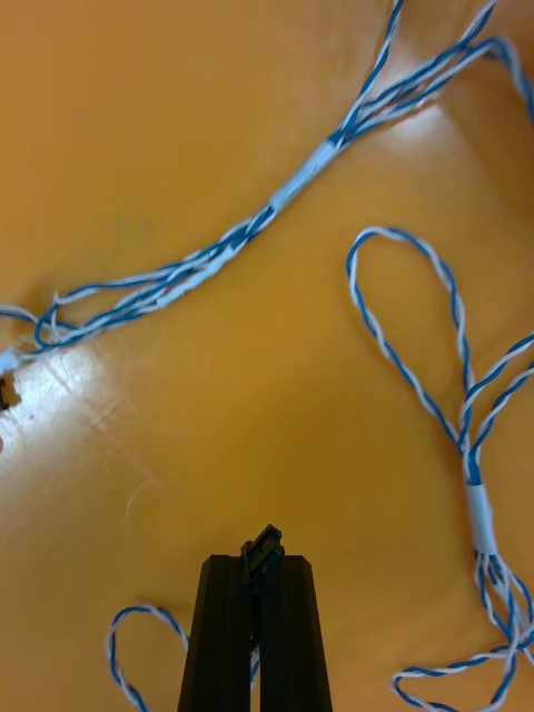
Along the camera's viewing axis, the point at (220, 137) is 10.4 cm out.
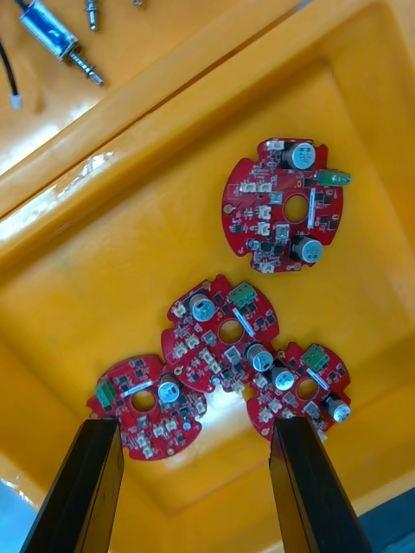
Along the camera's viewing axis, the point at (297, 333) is 27.3 cm out.
